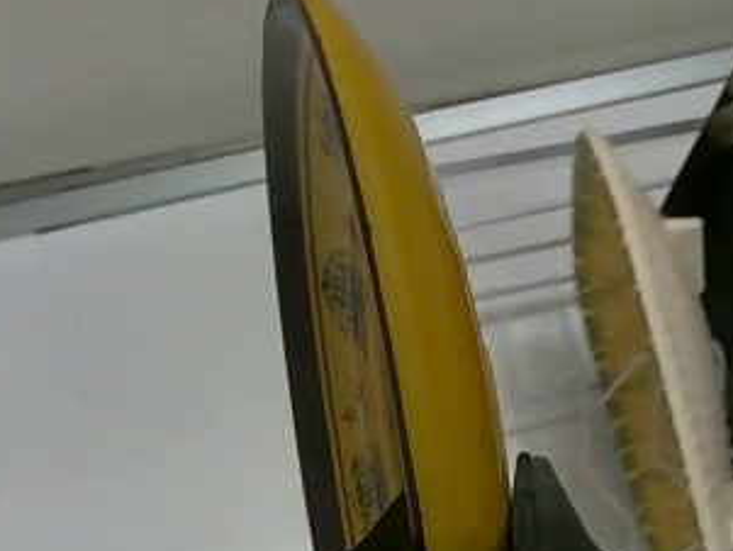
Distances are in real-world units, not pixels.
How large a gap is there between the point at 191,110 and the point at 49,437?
0.185m

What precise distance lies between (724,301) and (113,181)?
34.6cm

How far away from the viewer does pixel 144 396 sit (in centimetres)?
49.9

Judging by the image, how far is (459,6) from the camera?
0.527 meters

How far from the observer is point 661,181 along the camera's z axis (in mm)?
540

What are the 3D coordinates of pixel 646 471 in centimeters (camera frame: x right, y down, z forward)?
(12.0, 8.4, 39.7)

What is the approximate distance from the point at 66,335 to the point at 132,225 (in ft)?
0.233

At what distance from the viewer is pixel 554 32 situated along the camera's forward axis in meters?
0.559

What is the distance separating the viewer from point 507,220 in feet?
1.752

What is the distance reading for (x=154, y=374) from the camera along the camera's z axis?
1.656 feet

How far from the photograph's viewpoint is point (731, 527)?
0.281 metres

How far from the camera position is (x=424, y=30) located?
21.11 inches

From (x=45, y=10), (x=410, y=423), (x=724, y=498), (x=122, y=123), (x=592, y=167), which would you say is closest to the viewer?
(x=410, y=423)

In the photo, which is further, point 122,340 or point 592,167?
point 122,340

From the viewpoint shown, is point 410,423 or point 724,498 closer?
point 410,423

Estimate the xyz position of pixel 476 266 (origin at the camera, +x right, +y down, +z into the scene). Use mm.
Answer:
(60, -4, 520)

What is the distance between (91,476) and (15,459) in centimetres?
3.8

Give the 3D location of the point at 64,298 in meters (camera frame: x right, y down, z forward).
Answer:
(-0.155, 0.013, 0.532)

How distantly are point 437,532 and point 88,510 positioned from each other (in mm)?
403

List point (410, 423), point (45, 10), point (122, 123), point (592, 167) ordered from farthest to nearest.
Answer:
point (122, 123) > point (45, 10) > point (592, 167) > point (410, 423)

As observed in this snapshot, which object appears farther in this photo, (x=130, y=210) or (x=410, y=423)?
(x=130, y=210)

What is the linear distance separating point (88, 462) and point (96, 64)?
0.194 m

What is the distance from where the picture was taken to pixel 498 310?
19.90 inches
